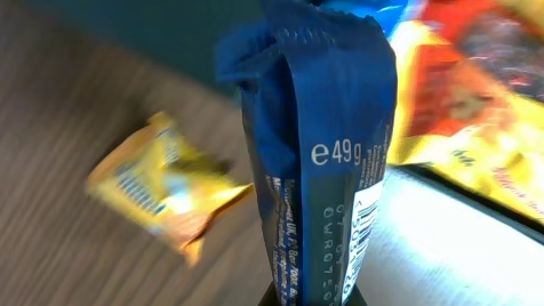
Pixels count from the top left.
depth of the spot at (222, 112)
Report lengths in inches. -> Around 8.8 in.
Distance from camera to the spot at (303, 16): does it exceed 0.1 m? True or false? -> False
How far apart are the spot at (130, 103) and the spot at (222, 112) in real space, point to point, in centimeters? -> Just about 5.2 cm.
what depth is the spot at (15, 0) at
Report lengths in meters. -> 0.216 m.
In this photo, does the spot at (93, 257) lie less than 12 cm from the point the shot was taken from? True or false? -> False
